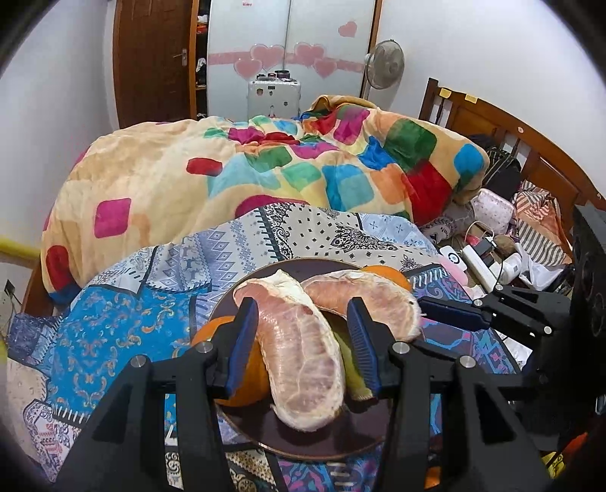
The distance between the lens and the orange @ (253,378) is 12.8 cm.
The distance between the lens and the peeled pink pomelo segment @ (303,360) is 12.9 cm.
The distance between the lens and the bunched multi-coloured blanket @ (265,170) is 50.9 cm.
